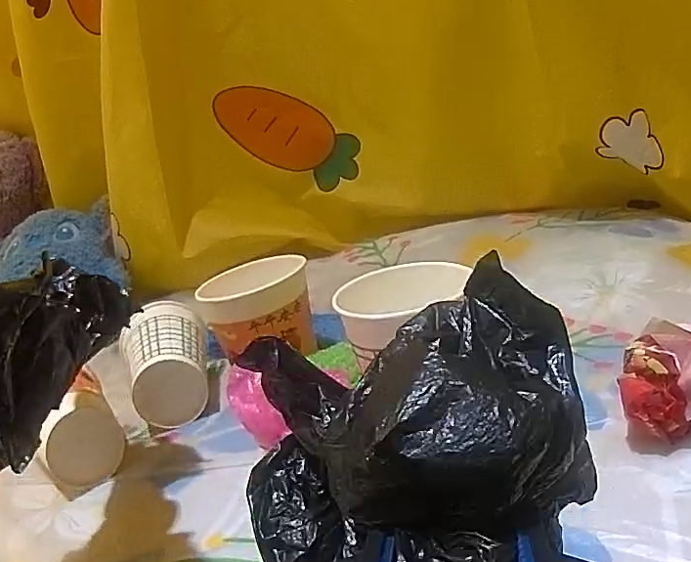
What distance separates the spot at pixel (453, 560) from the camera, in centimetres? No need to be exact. Estimated at 10 cm.
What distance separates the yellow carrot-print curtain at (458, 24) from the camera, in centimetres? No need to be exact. Estimated at 47 cm.
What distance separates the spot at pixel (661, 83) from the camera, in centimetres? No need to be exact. Estimated at 46 cm.
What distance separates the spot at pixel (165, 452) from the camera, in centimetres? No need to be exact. Estimated at 36 cm.
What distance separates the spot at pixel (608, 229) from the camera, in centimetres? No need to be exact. Estimated at 48 cm.
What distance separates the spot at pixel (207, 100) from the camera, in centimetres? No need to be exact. Estimated at 61 cm.
